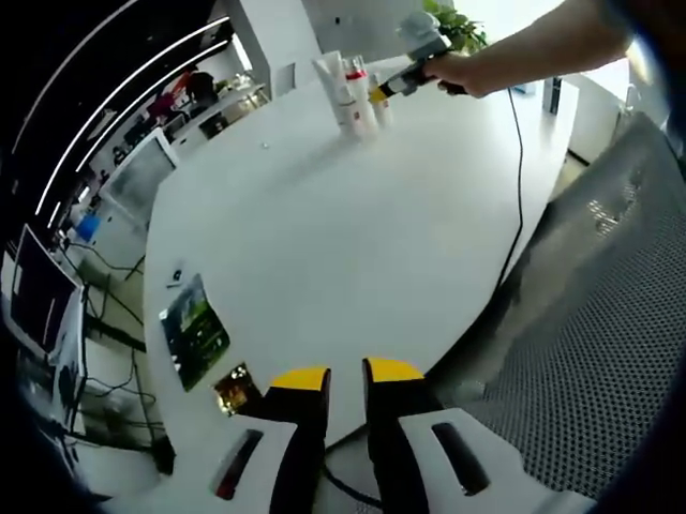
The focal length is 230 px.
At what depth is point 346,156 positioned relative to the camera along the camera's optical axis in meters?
0.376

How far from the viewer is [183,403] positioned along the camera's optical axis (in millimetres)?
197

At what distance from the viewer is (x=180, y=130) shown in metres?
2.015

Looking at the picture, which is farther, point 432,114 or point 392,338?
point 432,114

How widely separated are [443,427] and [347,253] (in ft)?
0.718

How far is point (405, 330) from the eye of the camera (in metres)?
0.197

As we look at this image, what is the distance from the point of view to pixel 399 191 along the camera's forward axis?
296 millimetres

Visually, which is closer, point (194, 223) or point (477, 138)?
point (477, 138)

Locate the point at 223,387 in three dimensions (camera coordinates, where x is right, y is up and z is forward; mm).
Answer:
(-143, -151, 203)

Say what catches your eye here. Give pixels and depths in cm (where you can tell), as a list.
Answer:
- black cable (519, 184)
- small card (238, 391): 19.8 cm
- dark leaflet (196, 330): 25.3 cm
- grey mesh chair (606, 311)

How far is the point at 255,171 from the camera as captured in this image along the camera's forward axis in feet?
1.448

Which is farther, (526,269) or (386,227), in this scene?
(386,227)

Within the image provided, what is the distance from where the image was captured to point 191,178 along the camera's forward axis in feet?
1.939

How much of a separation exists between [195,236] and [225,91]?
5.399 metres

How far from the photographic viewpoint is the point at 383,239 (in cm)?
25.9

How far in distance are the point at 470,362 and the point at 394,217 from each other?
0.185 metres

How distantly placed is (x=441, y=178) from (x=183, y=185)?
740 mm

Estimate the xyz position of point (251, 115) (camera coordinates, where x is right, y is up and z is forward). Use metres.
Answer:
(-0.435, 0.644, 0.821)
